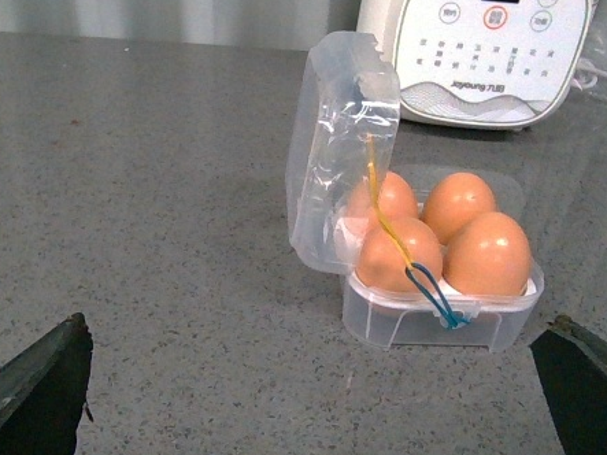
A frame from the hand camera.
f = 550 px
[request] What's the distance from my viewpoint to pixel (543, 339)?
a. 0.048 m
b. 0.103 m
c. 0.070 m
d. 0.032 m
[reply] b.
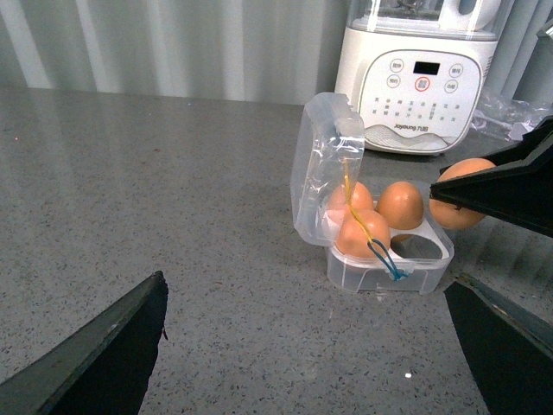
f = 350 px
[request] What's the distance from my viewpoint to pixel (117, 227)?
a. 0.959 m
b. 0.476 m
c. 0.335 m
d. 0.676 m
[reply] c.
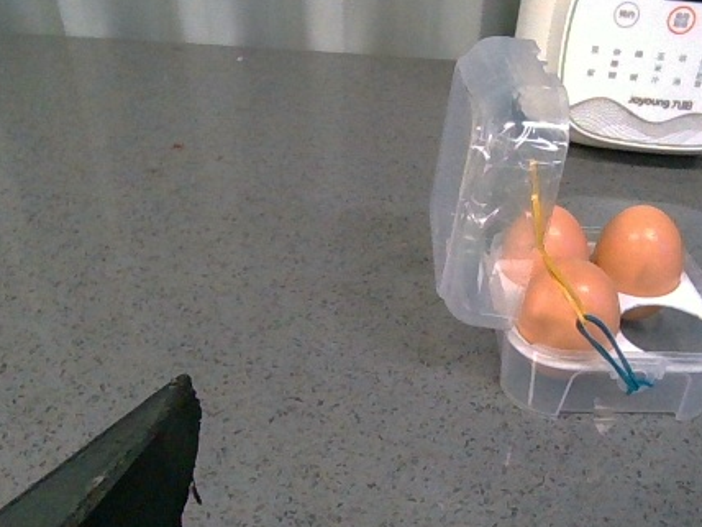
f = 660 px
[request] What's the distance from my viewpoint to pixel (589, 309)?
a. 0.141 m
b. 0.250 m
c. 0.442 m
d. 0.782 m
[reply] b.
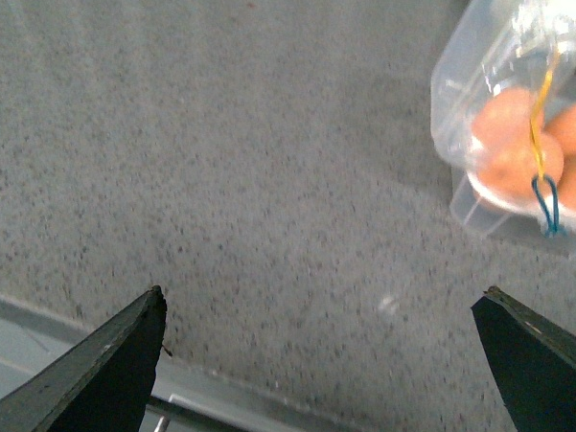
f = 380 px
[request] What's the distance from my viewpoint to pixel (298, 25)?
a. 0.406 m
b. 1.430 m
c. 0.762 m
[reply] a.
